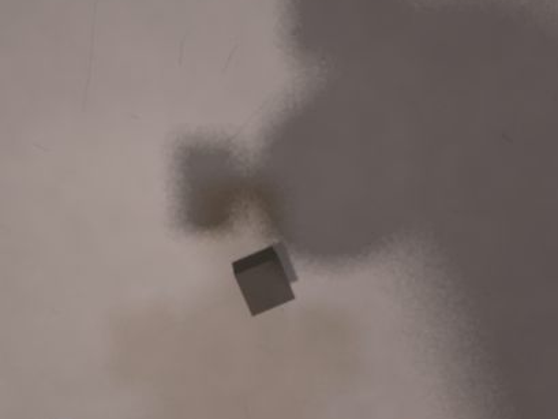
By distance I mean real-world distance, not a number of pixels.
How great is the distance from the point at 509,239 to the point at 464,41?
0.392ft

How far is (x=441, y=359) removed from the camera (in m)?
0.30

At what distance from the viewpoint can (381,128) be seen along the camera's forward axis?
268mm

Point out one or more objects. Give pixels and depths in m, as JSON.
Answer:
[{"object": "block", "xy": [262, 280], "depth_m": 0.244}]

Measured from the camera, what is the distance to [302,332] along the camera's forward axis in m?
0.28

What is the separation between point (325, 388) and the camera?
0.29 metres

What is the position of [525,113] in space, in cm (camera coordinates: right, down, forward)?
(14.0, -5.3, 28.0)

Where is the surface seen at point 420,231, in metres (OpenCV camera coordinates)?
(0.084, 0.014, 0.281)

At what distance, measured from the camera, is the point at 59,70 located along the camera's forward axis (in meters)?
0.24

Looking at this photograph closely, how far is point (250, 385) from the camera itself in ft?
0.92

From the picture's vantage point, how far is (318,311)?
279 mm

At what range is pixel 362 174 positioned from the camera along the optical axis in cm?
27.0

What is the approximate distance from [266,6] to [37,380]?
0.25m
